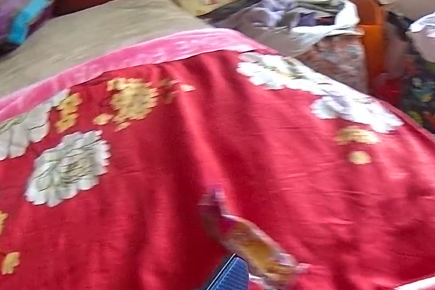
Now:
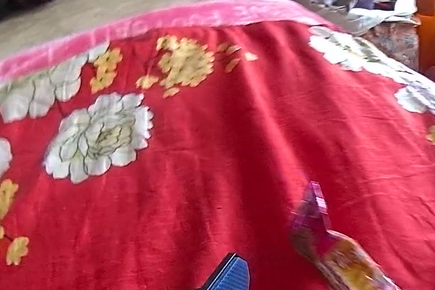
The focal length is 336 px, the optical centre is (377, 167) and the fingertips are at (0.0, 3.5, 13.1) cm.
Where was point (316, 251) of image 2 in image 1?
[219, 232]
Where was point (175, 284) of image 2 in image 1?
[128, 272]
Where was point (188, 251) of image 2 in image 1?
[137, 246]
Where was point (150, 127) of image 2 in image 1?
[107, 157]
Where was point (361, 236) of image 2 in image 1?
[266, 223]
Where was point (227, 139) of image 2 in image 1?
[166, 159]
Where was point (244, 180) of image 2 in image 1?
[178, 189]
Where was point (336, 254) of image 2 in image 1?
[236, 234]
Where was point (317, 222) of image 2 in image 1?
[215, 209]
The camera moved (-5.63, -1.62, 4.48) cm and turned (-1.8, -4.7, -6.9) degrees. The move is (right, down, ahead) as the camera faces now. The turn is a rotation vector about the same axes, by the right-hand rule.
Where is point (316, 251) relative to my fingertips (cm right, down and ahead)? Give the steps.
Same point in image 1: (219, 232)
Lens distortion: too large to triangulate
Depth by eye ≈ 15.5 cm
Right of the camera ≈ -2.9 cm
Down from the camera ≈ 4.0 cm
From the fingertips = (right, down, depth) − fingertips = (-2.9, 4.0, 15.5) − (0.0, 3.5, 13.1) = (-2.9, 0.5, 2.4) cm
Between the fingers? no
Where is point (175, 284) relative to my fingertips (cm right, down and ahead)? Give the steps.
Same point in image 1: (128, 272)
Lens distortion: significant, but it mostly cancels in the depth
Without the rotation = (128, 272) rotated by (1.8, 4.7, 6.9) degrees = (161, 228)
Shift in y = 228 − 284 = -56 px
Pixels from centre = 228 − 167 = 61 px
Depth = (focal length × move down − pixels from centre × move ahead) ÷ shift = (336 × (-1.62) − 61 × 4.48) ÷ (-56) = (-544.32 − 273.28) ÷ (-56) = -817.6 ÷ (-56) = 14.6 cm
Right of the camera ≈ -10.7 cm
Down from the camera ≈ 6.2 cm
From the fingertips = (right, down, depth) − fingertips = (-10.7, 6.2, 14.6) − (0.0, 3.5, 13.1) = (-10.7, 2.7, 1.5) cm
Between the fingers? no
